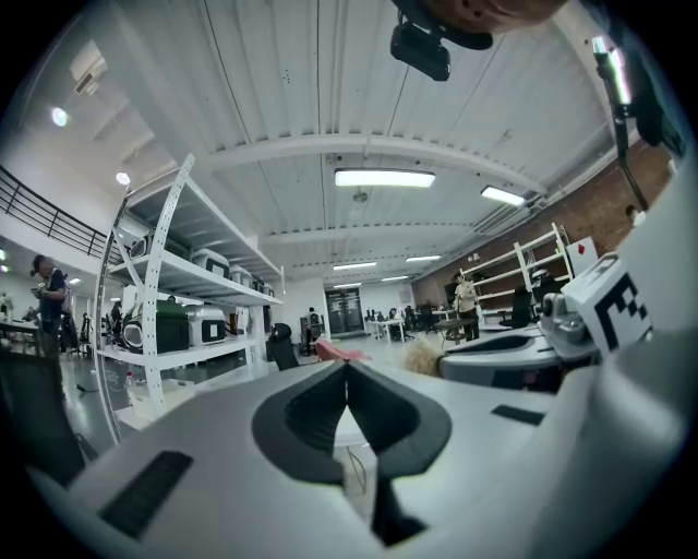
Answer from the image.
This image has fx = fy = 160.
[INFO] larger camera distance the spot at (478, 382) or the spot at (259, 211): the spot at (259, 211)
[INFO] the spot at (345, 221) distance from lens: 3.0 metres
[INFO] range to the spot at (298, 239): 3.1 metres
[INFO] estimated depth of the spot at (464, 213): 3.1 metres
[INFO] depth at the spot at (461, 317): 3.2 metres
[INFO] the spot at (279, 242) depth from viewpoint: 3.1 metres
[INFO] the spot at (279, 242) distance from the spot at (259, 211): 0.8 metres
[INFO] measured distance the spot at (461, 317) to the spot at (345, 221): 3.2 metres
